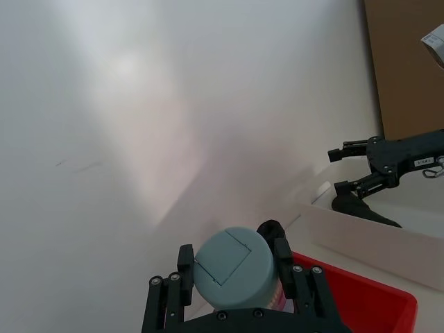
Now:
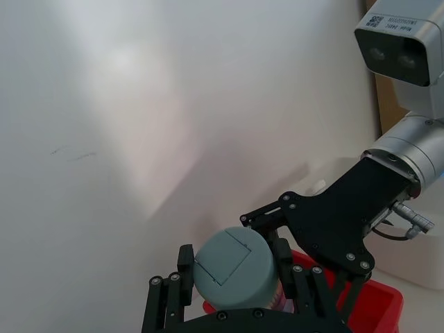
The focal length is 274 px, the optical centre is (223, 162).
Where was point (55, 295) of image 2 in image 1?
[64, 308]
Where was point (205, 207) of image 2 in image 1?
[211, 212]
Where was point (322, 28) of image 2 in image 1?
[322, 28]
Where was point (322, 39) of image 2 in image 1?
[323, 40]
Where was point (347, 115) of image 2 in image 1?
[350, 115]
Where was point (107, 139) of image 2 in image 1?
[112, 147]
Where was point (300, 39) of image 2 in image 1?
[301, 40]
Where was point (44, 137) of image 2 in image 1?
[48, 147]
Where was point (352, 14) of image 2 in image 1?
[352, 14]
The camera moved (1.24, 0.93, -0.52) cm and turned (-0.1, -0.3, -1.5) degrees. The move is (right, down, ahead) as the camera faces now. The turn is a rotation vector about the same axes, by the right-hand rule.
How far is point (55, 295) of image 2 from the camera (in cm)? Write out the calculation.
In image 1: (64, 308)
Lens distortion: small
Without the rotation = (64, 308) rotated by (0.1, 0.3, 1.5) degrees = (62, 303)
Shift in y = 303 - 295 = 8 px, too small to triangulate
Estimated depth: about 40.5 cm
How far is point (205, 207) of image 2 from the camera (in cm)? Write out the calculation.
In image 1: (211, 212)
Lens distortion: small
Without the rotation = (211, 212) rotated by (0.1, 0.3, 1.5) degrees = (211, 211)
Shift in x = 211 - 205 = 6 px, too small to triangulate
Estimated depth: about 55.4 cm
